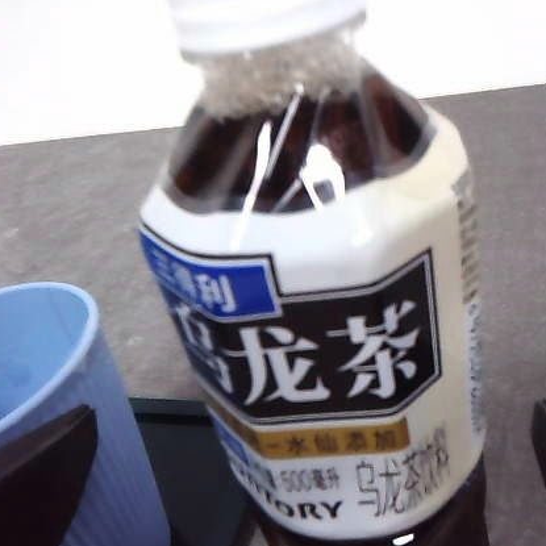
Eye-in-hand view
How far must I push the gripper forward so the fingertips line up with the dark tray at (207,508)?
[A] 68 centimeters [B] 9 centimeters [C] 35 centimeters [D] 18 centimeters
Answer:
[B]
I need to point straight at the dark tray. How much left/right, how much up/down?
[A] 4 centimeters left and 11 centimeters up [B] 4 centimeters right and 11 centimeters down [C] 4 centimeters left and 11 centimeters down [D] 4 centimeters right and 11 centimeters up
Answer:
[C]
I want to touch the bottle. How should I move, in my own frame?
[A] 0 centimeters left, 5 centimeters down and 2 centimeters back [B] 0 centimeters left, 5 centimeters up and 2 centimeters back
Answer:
[B]
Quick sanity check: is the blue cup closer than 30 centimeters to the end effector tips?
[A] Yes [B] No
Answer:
[A]
